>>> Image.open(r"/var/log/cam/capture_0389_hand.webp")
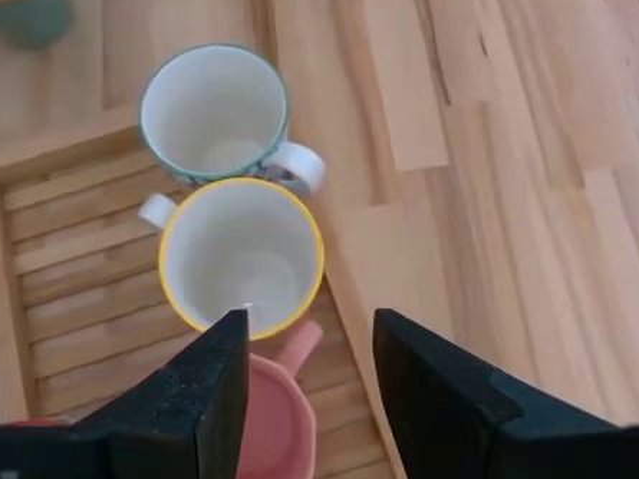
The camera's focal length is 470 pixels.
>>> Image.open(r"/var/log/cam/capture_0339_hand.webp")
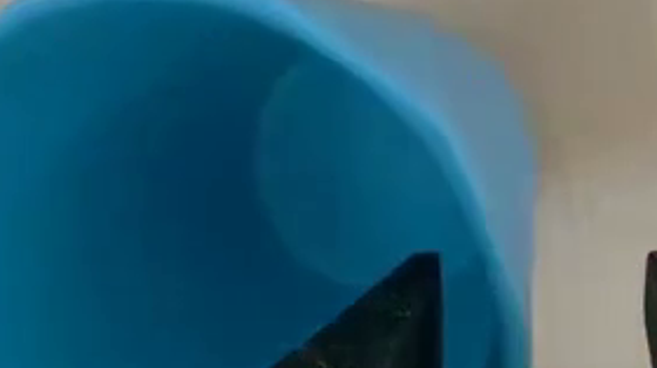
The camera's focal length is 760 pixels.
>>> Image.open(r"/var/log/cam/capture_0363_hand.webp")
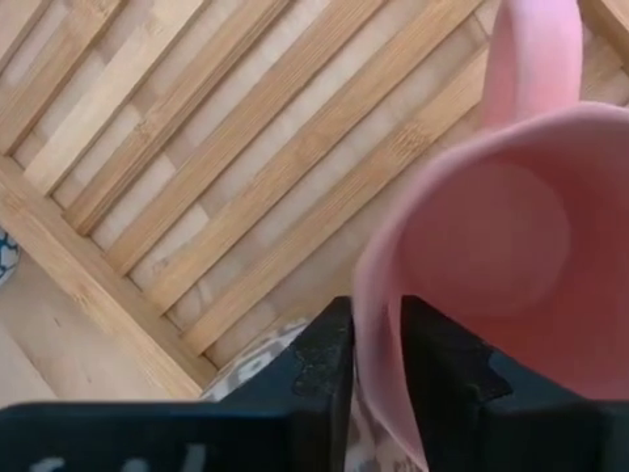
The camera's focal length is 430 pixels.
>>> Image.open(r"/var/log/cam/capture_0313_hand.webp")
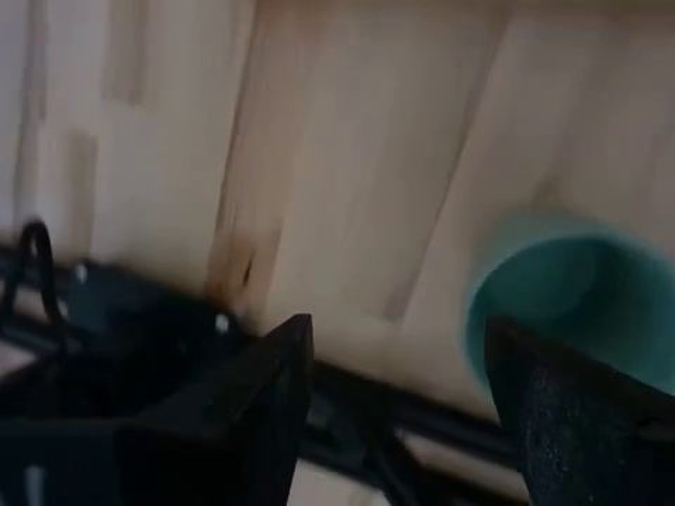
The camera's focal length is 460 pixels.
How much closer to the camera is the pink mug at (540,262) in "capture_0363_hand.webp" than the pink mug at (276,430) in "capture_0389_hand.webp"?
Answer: 13.8 cm
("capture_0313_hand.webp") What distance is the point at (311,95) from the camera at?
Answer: 27.3 cm
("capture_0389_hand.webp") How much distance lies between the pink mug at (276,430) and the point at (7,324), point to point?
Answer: 20.6 cm
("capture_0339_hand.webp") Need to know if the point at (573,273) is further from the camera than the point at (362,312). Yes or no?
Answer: yes
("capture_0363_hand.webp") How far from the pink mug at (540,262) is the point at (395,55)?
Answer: 10.2 cm
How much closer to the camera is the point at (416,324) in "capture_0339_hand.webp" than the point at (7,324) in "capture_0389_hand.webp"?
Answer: 22.9 cm
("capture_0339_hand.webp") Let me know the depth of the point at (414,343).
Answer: 8.0 cm
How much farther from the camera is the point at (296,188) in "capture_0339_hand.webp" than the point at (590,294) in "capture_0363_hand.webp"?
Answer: 4.8 cm
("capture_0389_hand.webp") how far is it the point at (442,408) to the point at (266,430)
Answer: 25.4 cm
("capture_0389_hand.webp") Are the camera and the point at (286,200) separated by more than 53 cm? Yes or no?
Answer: no
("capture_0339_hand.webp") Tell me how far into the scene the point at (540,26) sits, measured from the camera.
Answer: 16.8 cm
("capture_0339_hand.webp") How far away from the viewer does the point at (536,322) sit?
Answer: 18.8 cm
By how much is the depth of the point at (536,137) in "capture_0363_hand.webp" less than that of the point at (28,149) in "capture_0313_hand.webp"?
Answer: 24.4 cm
